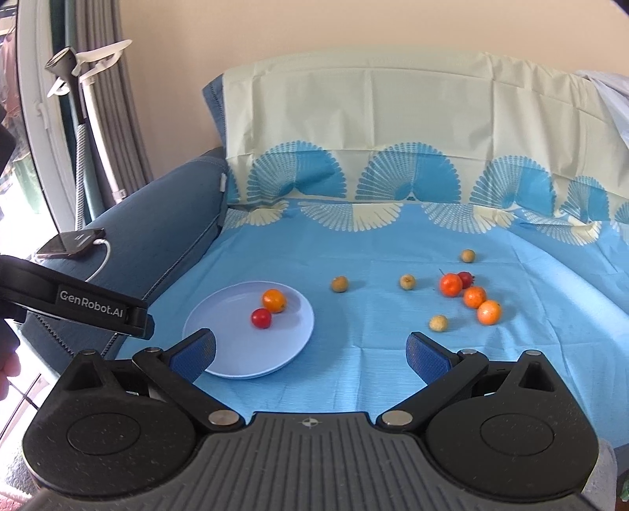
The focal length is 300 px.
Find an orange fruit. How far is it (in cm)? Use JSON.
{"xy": [274, 300], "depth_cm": 43.9}
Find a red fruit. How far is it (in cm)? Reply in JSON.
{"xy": [260, 316], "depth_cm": 41.6}
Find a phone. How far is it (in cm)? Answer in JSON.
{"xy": [73, 243], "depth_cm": 36.3}
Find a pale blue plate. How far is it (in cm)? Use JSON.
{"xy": [247, 352], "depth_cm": 38.3}
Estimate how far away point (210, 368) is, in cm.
35.8
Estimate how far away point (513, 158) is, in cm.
57.4
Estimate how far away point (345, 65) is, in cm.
58.7
